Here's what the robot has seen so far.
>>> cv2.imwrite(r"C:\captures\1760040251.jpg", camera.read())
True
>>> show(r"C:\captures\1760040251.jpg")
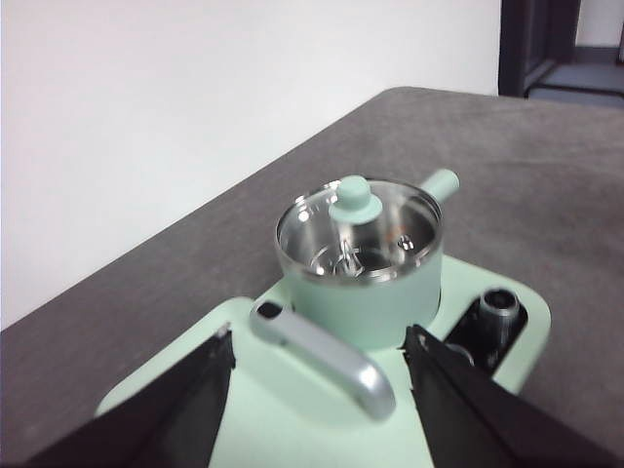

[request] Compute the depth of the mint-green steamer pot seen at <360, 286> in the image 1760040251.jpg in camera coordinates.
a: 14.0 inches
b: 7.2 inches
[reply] a
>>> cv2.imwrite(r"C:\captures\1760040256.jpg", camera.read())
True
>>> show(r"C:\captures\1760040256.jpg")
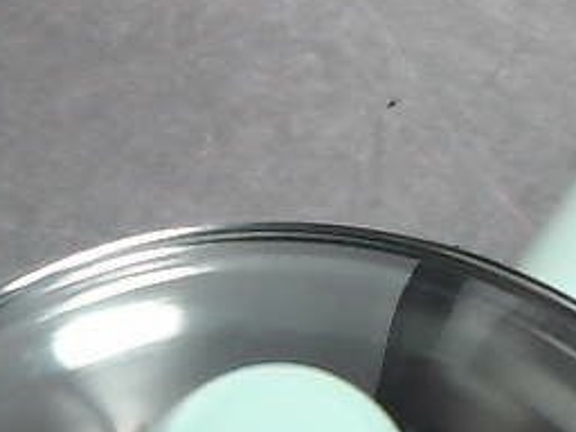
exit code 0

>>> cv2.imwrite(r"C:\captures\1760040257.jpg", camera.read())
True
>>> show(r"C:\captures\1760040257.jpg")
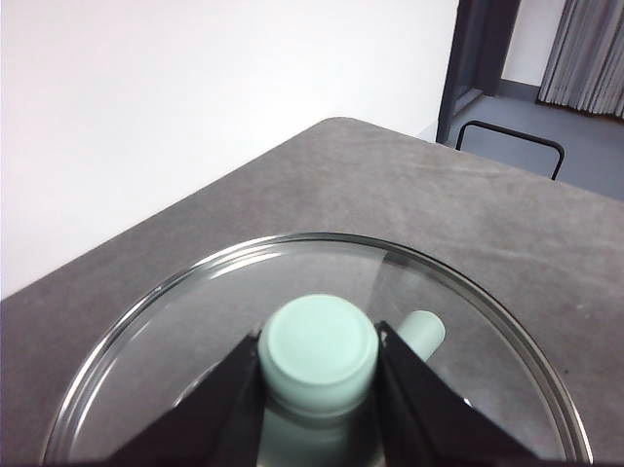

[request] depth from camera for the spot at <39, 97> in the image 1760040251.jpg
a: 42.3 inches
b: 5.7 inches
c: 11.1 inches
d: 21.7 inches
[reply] d
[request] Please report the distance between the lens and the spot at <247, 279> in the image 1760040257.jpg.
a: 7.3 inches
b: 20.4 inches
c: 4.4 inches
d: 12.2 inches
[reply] a
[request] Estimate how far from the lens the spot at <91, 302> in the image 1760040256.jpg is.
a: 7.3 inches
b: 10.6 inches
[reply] a
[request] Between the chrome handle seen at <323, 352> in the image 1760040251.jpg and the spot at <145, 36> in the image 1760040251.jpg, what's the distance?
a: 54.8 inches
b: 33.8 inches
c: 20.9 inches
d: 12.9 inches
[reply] c
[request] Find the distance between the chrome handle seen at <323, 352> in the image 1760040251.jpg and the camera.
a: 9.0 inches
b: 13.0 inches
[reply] b
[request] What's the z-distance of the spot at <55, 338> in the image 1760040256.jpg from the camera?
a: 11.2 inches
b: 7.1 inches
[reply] b
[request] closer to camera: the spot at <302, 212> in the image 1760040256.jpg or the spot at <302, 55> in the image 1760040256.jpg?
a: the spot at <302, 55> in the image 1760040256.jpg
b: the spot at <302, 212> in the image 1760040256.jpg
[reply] b
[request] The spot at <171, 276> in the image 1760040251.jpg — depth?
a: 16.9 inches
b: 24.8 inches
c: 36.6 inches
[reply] b
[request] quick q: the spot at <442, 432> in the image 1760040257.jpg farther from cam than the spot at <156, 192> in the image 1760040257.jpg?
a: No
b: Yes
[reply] a
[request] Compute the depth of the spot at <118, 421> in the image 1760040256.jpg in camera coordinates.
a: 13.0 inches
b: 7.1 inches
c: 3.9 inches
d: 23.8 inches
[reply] b
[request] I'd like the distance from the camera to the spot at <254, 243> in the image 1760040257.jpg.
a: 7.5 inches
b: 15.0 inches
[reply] a
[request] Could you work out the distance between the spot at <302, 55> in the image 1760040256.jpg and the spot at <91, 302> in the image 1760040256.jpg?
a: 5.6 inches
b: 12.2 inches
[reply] b
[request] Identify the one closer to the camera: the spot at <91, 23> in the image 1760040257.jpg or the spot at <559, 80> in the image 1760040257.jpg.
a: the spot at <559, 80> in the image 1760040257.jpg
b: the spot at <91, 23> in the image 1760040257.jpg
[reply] b
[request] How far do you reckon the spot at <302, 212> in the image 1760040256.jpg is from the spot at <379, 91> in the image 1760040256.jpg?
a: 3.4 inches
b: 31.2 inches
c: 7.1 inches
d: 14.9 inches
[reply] a
